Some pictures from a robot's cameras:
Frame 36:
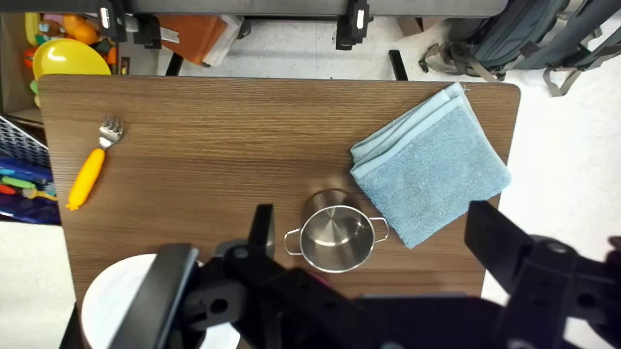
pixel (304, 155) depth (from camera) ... 52 cm
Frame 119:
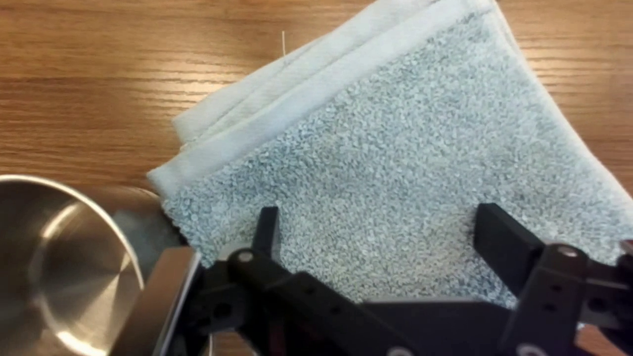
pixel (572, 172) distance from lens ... 17 cm
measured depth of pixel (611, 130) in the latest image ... 18 cm
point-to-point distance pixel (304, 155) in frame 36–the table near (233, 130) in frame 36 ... 11 cm
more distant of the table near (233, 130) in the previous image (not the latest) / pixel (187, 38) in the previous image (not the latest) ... Pixel (187, 38) in the previous image (not the latest)
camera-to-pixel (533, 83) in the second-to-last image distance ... 130 cm
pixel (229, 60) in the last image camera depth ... 19 cm
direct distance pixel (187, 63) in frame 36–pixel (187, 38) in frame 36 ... 15 cm
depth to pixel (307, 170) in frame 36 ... 53 cm
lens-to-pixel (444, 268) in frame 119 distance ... 17 cm
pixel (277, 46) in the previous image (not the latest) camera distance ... 115 cm
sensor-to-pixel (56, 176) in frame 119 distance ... 19 cm
